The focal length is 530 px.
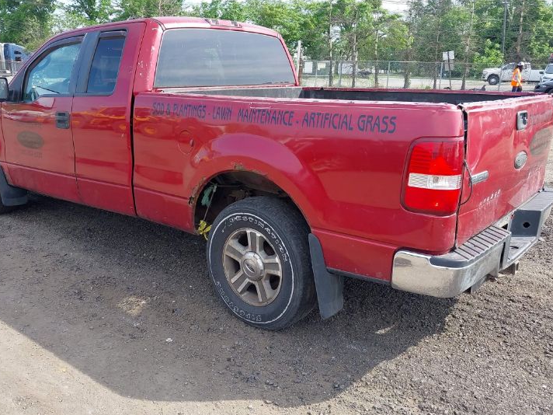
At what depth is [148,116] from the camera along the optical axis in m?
3.80

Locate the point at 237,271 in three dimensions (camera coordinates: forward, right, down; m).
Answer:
(3.62, -0.27, 0.44)

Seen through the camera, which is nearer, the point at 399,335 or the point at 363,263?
the point at 363,263

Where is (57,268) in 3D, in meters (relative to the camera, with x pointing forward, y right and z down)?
(4.47, -1.87, 0.52)

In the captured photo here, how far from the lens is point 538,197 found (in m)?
3.92

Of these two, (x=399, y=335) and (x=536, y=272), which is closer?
(x=399, y=335)

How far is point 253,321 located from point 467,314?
150cm

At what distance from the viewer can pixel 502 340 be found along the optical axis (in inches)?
132

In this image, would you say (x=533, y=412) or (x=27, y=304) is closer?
(x=533, y=412)

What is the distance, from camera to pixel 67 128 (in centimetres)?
452

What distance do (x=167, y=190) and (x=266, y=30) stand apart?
223 centimetres

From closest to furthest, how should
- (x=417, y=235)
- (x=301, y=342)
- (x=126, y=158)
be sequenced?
(x=417, y=235)
(x=301, y=342)
(x=126, y=158)

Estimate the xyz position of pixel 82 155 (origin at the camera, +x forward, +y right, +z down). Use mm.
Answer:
(4421, -1642, -438)

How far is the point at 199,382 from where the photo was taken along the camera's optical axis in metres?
2.95

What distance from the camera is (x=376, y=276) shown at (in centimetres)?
288

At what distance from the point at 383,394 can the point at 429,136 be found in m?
1.39

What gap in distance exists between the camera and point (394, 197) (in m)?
2.69

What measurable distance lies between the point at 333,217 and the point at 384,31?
31.5 meters

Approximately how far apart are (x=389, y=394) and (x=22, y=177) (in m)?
4.20

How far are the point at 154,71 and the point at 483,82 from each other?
1340 inches

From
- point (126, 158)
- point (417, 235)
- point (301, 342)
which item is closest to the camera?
point (417, 235)

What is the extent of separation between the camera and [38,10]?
2676 inches

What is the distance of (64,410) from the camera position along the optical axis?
2.71m
